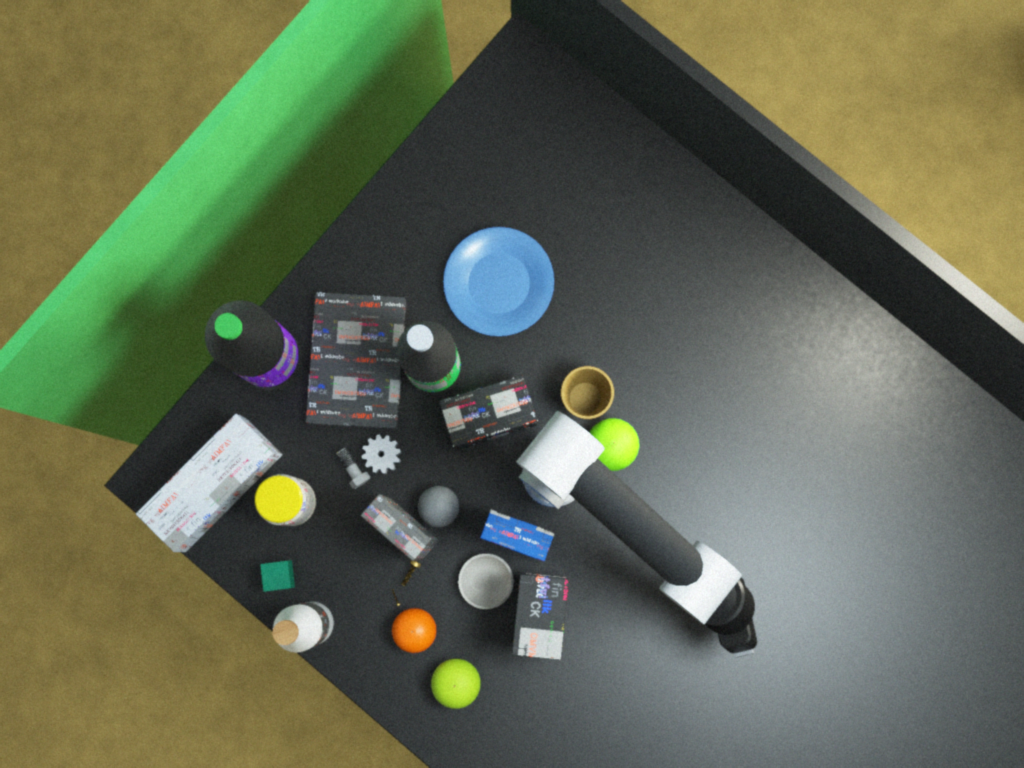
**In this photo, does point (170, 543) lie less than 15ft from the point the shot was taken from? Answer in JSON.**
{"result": true}

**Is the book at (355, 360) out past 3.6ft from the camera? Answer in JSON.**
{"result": true}

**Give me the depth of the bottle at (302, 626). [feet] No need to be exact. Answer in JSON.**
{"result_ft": 6}

